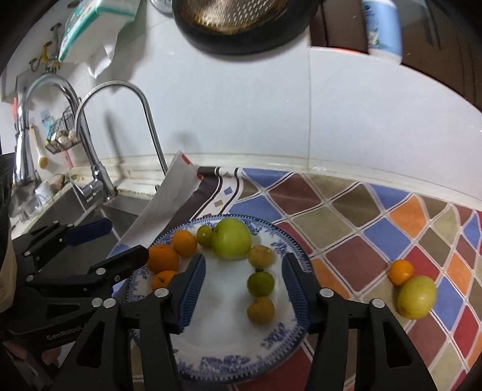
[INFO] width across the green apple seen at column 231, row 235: 5 cm
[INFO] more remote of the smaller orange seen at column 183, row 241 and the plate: the smaller orange
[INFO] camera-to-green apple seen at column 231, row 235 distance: 20 cm
